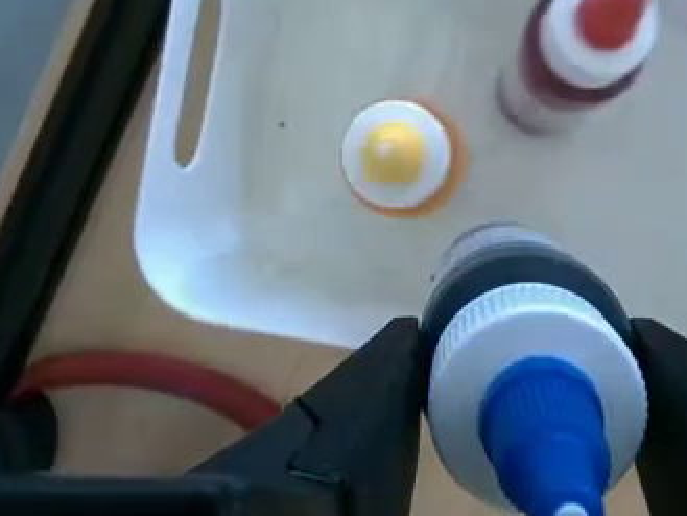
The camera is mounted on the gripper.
depth to the point at (80, 5) (centimeters) ... 26.4
closer one (the red-capped bottle located at (581, 40), the blue cap located at (535, 402)) ... blue cap
the point at (49, 180) z-depth (centimeters) ... 27.1
the point at (577, 360) distance from viewpoint (centimeters) ... 7.8
